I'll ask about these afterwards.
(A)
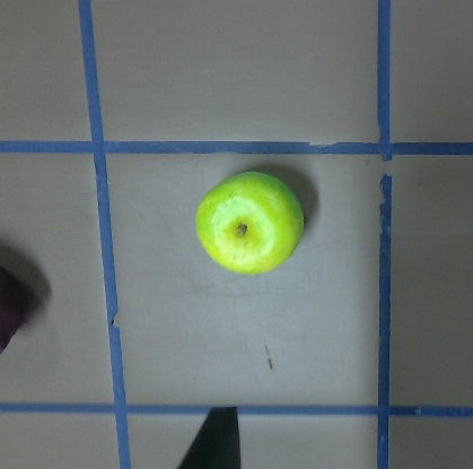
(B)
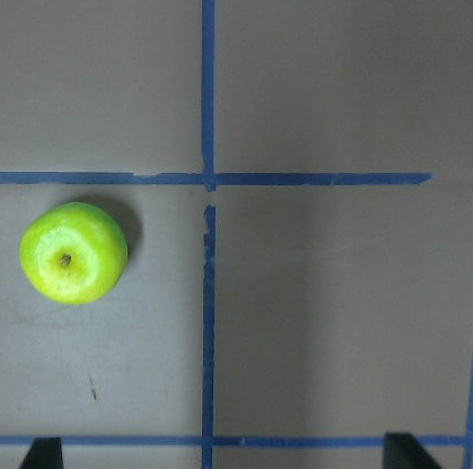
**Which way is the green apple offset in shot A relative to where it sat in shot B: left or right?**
Right

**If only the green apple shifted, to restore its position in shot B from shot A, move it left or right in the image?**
Left

